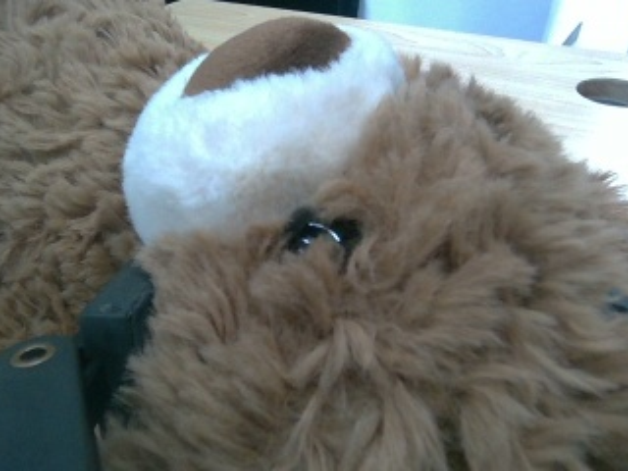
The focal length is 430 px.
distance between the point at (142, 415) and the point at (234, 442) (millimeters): 15
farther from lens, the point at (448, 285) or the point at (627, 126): point at (627, 126)
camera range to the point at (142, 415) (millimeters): 63
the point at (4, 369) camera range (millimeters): 60
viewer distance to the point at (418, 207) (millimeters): 67
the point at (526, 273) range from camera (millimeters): 63
